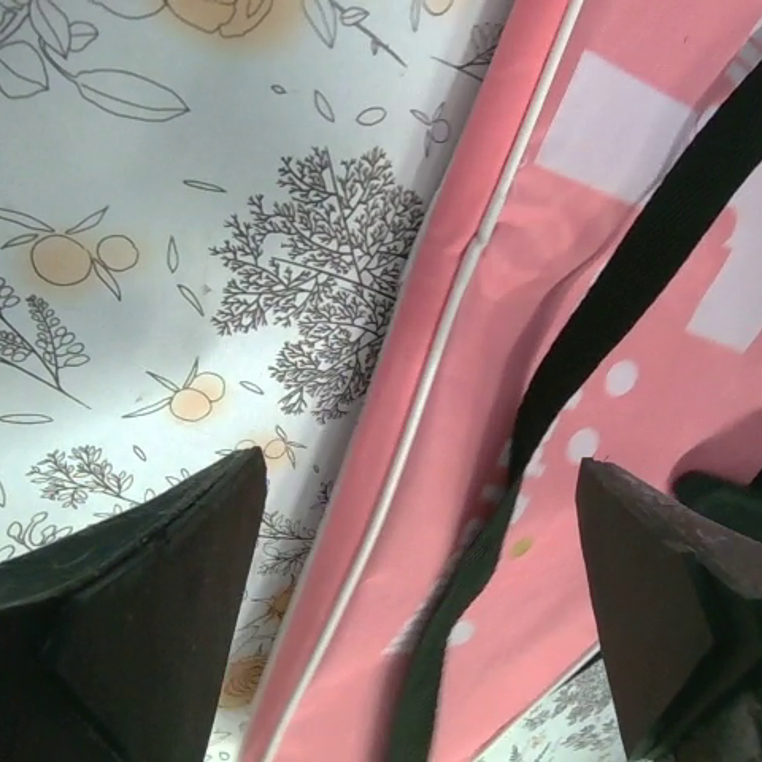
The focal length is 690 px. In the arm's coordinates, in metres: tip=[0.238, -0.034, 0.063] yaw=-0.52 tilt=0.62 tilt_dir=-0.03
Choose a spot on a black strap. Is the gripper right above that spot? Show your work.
Black strap: at (580, 348)
Going straight down, the gripper lands at: (318, 361)
Gap right in the image ≈ 0.068 m
Gap up in the image ≈ -0.002 m
Image right, in the arm's axes = (cos(yaw), sin(yaw)) = (cos(-0.52), sin(-0.52)) = (0.868, -0.497)
Image up, in the arm's axes = (-sin(yaw), cos(yaw)) = (0.497, 0.868)
Move = gap right × image right + gap up × image up = 0.068 × (0.868, -0.497) + (-0.002) × (0.497, 0.868) = (0.058, -0.036) m
Target = tip + move = (0.238, -0.034) + (0.058, -0.036) = (0.296, -0.070) m
Distance to move = √(0.058² + (-0.036)²) = 0.068 m
Lined up (within 0.02 m)? 0.068 ≥ 0.02, so no
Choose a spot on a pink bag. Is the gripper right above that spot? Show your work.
Pink bag: at (613, 75)
Going straight down, the gripper lands at: (318, 361)
Gap right in the image ≈ 0.072 m
Gap up in the image ≈ 0.069 m
Image right, in the arm's axes = (cos(yaw), sin(yaw)) = (cos(-0.52), sin(-0.52)) = (0.868, -0.497)
Image up, in the arm's axes = (-sin(yaw), cos(yaw)) = (0.497, 0.868)
Move = gap right × image right + gap up × image up = 0.072 × (0.868, -0.497) + 0.069 × (0.497, 0.868) = (0.097, 0.024) m
Target = tip + move = (0.238, -0.034) + (0.097, 0.024) = (0.335, -0.010) m
Distance to move = √(0.097² + 0.024²) = 0.100 m
Lined up (within 0.02 m)? 0.100 ≥ 0.02, so no
